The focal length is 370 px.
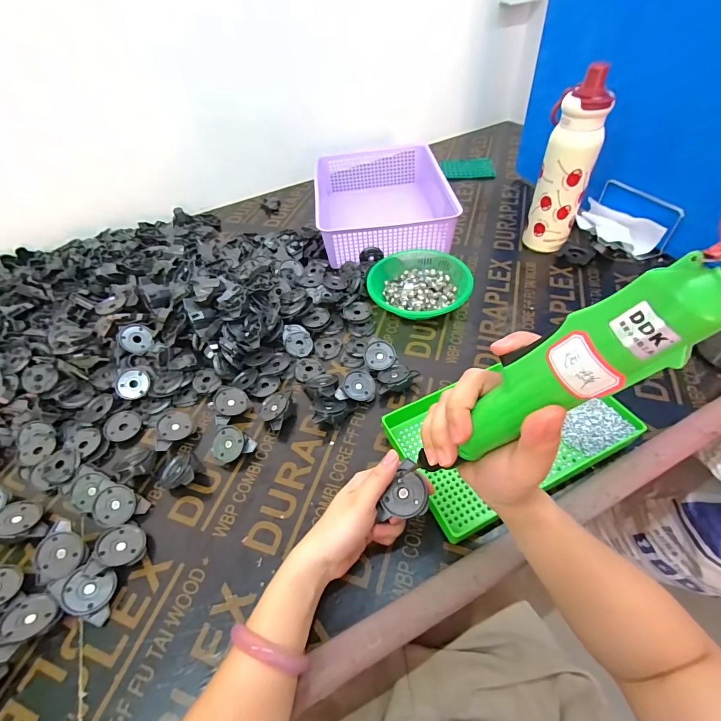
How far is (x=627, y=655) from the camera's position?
292 mm

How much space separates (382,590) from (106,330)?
0.518 m

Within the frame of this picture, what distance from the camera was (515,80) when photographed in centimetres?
105.9

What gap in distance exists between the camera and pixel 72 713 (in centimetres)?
31.0

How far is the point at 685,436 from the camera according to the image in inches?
16.22

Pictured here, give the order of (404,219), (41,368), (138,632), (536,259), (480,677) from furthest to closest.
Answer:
1. (404,219)
2. (536,259)
3. (41,368)
4. (480,677)
5. (138,632)

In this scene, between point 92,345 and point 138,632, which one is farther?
point 92,345

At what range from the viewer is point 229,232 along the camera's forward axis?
2.742 ft

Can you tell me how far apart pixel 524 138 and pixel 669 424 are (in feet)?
2.269

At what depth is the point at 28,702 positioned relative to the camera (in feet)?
1.046

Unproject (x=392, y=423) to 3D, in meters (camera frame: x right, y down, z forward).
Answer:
(0.036, 0.072, 0.422)

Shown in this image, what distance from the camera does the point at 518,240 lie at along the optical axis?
708mm

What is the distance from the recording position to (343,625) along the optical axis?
0.336m

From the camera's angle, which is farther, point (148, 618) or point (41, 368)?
point (41, 368)

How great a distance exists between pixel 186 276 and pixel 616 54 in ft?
2.684

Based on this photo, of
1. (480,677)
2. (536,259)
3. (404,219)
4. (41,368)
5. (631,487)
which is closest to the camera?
(631,487)

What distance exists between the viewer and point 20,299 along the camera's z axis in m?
0.655

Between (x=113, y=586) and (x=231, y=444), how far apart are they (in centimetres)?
17.1

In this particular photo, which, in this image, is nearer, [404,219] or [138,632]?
[138,632]

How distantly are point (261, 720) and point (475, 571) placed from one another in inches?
8.00

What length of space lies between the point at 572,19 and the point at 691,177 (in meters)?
0.349

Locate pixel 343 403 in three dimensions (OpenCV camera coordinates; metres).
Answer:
(-0.021, 0.055, 0.478)

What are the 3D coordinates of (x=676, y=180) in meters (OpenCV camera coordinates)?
(0.525, -0.299, 0.617)
